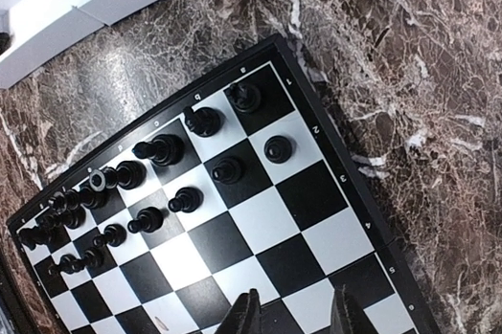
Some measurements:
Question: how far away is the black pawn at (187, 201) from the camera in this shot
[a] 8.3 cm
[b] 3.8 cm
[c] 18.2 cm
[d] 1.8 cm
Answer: c

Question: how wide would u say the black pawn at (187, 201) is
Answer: 1.5 cm

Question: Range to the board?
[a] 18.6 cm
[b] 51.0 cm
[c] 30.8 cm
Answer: a

